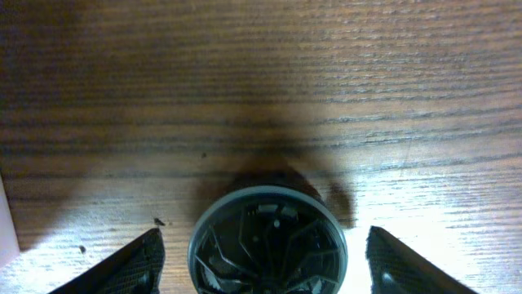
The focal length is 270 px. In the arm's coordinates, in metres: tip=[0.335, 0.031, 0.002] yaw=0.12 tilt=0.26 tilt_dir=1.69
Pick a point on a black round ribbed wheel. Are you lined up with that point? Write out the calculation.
Black round ribbed wheel: pixel (267, 247)
Spot straight below the gripper: (258, 243)
Offset right in the picture ≈ 0.003 m
Offset up in the picture ≈ 0.004 m
Picture right, in the arm's axes = (cos(yaw), sin(yaw)) = (cos(0.12), sin(0.12)) = (0.993, 0.120)
Picture up, in the arm's axes = (-sin(yaw), cos(yaw)) = (-0.120, 0.993)
Move = offset right · picture right + offset up · picture up = 0.003 · (0.993, 0.120) + 0.004 · (-0.120, 0.993) = (0.002, 0.004) m
New position = tip + move = (0.335, 0.031) + (0.002, 0.004) = (0.337, 0.035) m
Distance to move = √(0.002² + 0.004²) = 0.004 m
Lined up (within 0.02 m)? 0.004 < 0.02, so yes
